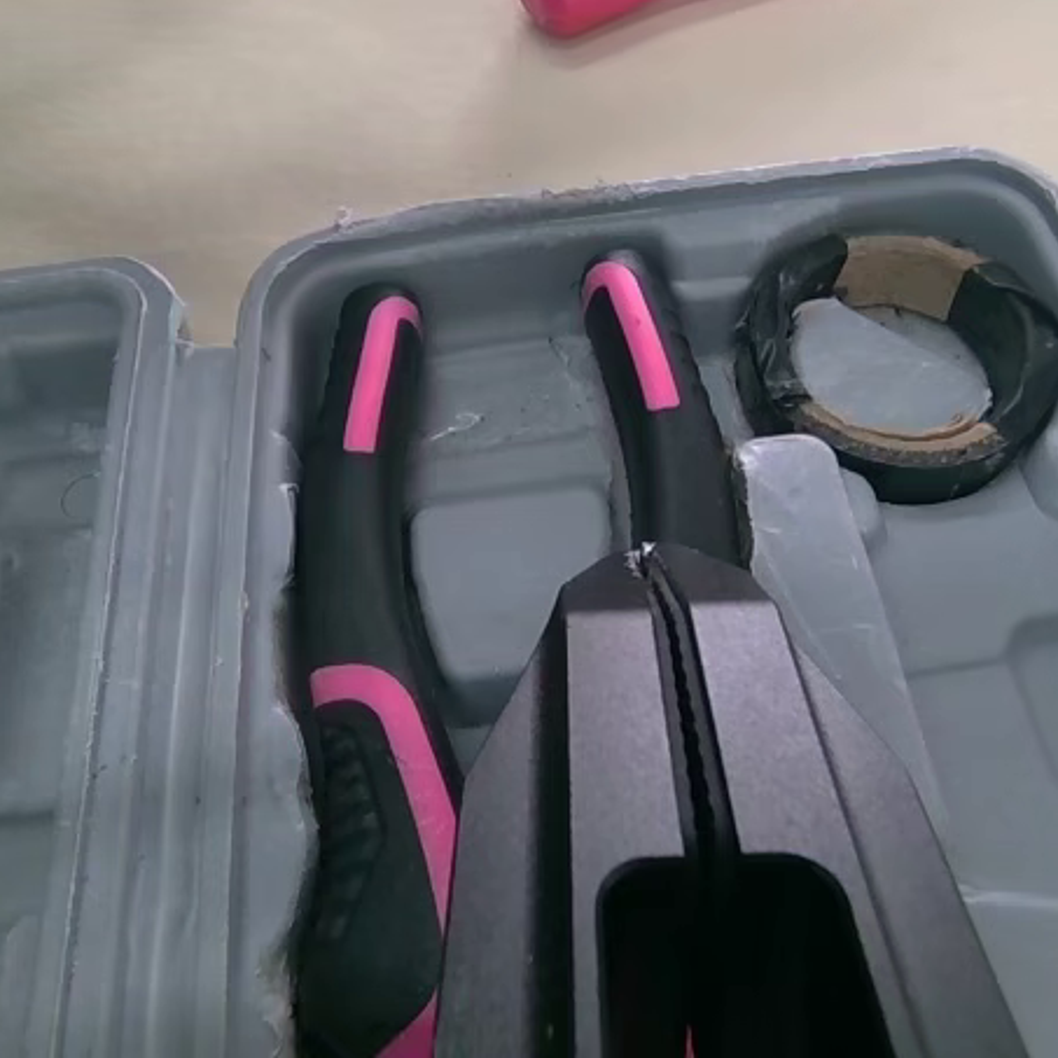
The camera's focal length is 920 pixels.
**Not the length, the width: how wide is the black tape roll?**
4.5 cm

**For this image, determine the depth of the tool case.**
9.6 cm

